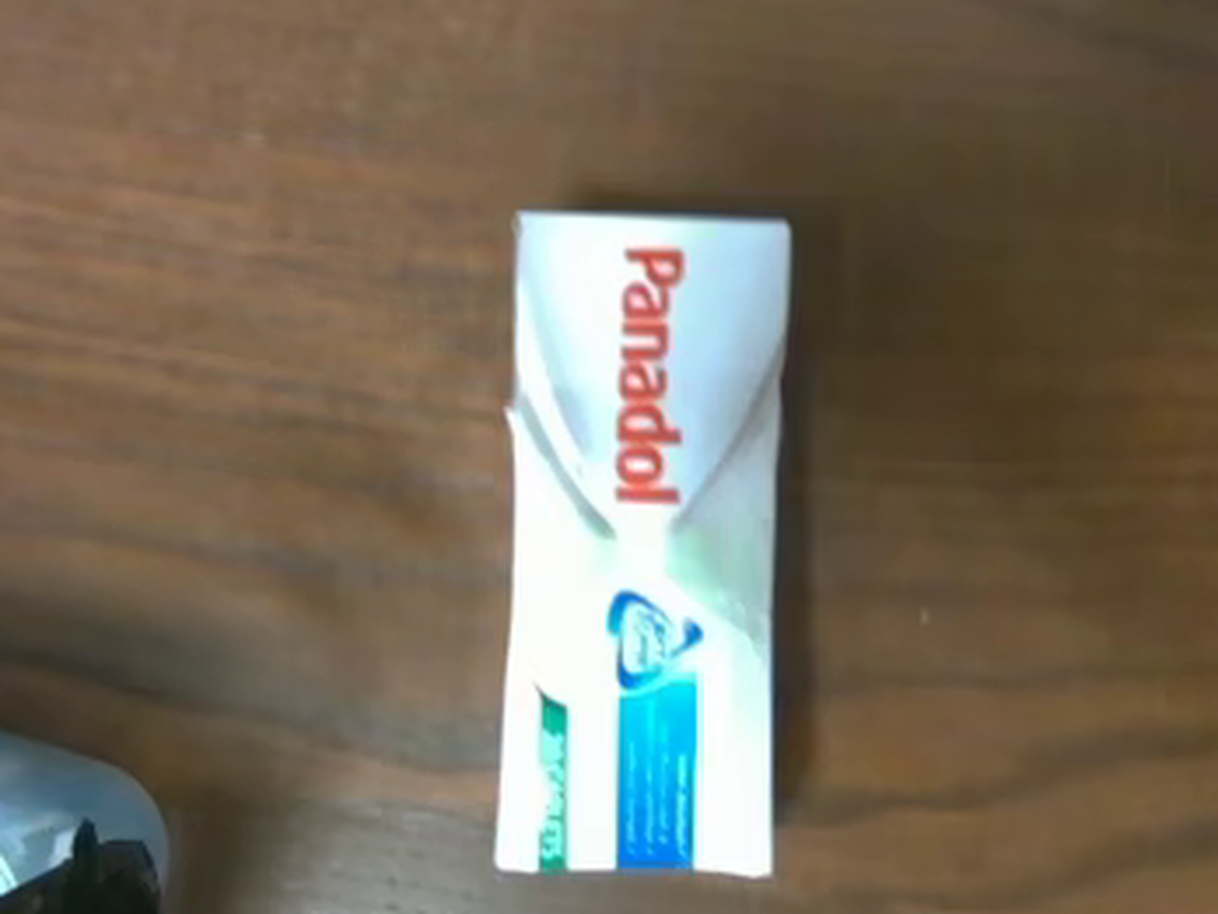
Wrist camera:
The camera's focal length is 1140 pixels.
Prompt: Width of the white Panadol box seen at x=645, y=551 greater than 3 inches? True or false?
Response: False

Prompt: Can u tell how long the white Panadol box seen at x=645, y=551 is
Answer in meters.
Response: 0.118 meters

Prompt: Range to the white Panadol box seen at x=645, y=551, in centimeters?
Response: 20.1 centimeters

